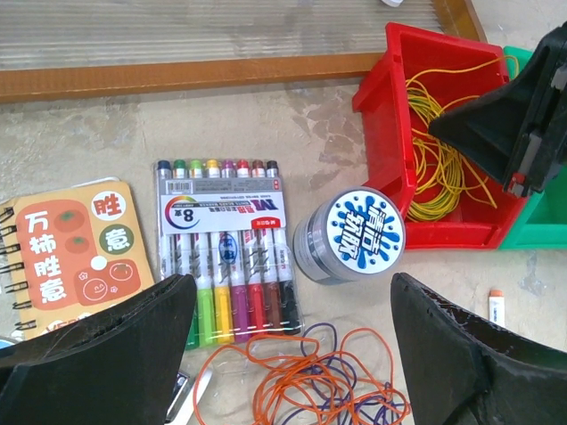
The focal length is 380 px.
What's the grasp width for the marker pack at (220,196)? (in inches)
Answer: I'd put it at 3.7in.
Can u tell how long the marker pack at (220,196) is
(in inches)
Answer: It measures roughly 5.5in.
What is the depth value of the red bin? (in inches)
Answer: The camera is 12.9in from the red bin.
